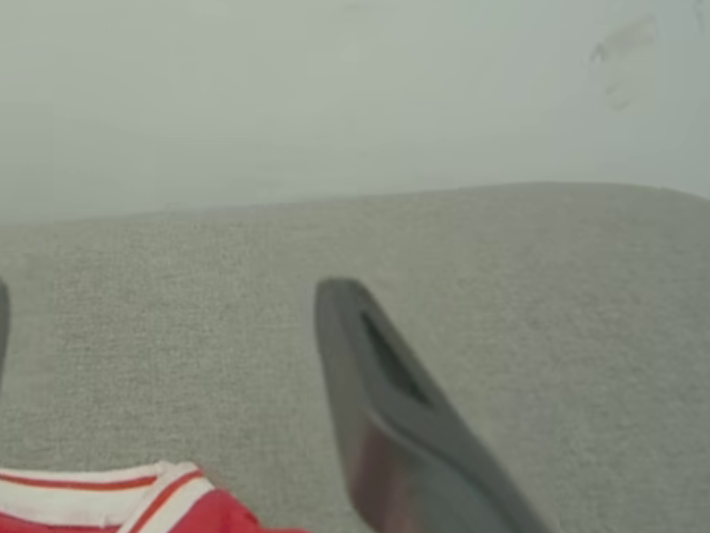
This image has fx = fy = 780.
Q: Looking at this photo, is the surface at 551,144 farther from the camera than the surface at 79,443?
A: Yes
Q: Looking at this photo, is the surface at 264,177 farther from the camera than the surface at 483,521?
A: Yes
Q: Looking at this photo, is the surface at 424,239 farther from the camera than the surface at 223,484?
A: Yes
